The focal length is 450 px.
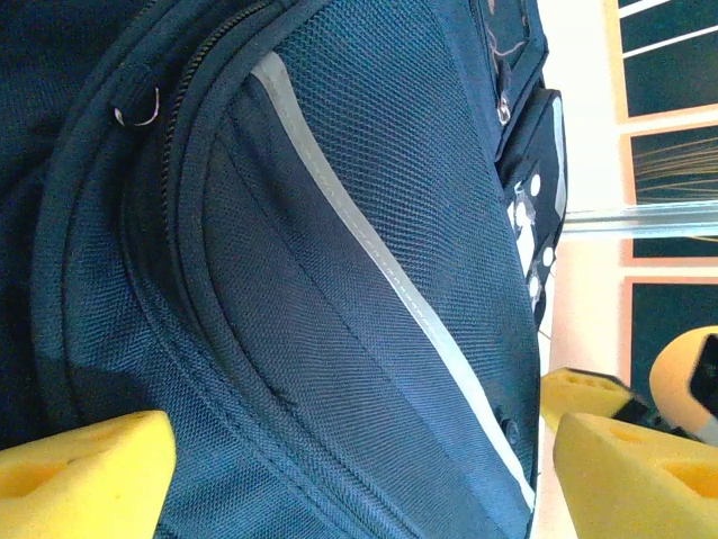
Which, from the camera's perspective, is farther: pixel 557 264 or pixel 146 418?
pixel 557 264

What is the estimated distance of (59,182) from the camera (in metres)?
0.088

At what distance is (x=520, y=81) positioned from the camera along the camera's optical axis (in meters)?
0.293

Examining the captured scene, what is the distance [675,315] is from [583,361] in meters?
0.152

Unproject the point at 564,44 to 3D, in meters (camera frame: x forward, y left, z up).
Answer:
(0.422, -0.196, 0.214)

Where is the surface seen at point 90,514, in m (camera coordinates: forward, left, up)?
(0.066, 0.040, -0.037)

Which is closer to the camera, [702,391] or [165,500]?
[165,500]

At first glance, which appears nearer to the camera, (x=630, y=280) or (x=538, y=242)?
(x=538, y=242)

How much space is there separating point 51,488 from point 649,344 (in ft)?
2.650

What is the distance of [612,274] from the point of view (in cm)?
74.6

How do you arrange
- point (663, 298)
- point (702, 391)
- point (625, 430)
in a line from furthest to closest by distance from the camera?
point (663, 298)
point (702, 391)
point (625, 430)

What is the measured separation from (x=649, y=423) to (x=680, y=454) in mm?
248

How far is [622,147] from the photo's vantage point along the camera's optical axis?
1.884 feet

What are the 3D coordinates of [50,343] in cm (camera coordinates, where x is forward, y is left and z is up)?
(8.7, 6.1, -1.5)

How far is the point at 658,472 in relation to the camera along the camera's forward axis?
66 mm

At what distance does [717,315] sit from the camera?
65.8 centimetres

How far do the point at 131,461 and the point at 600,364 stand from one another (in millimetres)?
780

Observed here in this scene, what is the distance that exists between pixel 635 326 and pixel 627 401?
1.679ft

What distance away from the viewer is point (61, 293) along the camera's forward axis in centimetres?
8.8

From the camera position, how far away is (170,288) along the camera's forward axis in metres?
0.094

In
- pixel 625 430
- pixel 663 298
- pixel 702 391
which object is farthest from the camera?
pixel 663 298

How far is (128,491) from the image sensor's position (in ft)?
0.251

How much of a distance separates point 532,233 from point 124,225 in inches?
10.21
